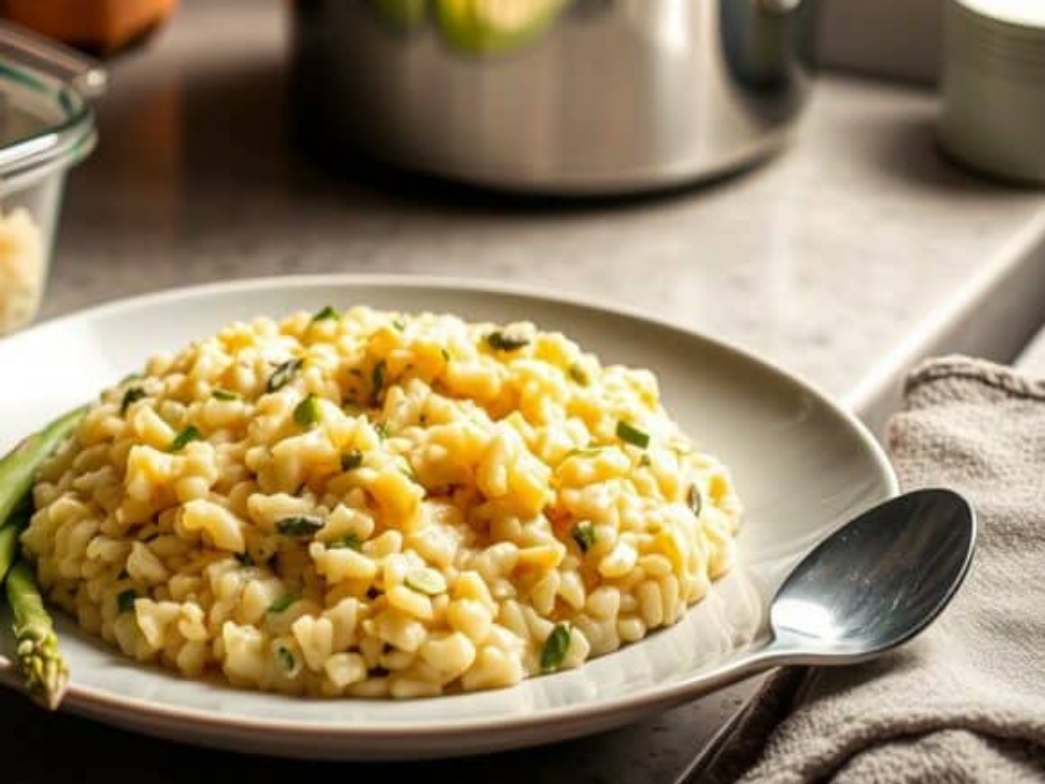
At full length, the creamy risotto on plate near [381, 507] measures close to 7.1 inches.
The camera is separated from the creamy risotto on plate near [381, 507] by 34.7 inches.
